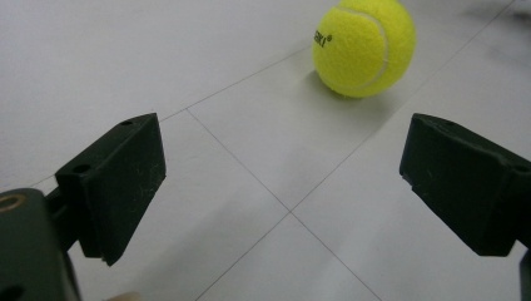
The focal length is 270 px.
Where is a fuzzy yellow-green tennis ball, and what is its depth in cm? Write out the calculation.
Location: (363, 45)
Opposite edges: (313, 48), (413, 48)
Apparent size = 413 - 313 = 100 px
Physical size: about 6.1 cm
Distance from the camera = focal length * physical size / apparent size = 270 * 6.1 / 100 = 16.5 cm
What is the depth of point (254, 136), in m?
0.17
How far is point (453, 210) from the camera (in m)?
0.07
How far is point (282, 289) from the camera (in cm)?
11.8
